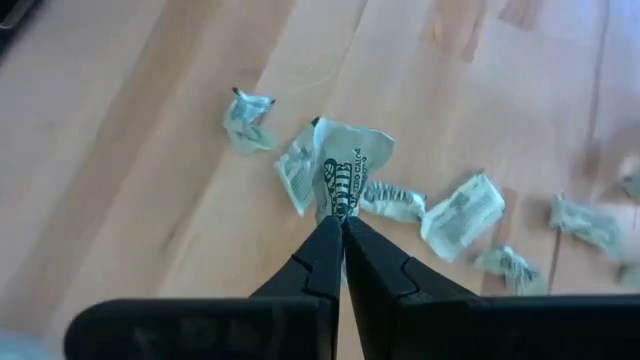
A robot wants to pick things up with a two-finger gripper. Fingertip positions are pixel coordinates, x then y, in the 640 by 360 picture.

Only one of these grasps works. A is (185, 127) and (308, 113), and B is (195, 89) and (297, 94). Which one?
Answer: A

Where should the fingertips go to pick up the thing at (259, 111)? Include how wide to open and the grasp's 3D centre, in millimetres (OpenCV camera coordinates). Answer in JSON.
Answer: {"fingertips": [[200, 130], [295, 115]], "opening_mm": 58, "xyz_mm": [-42, -33, 199]}

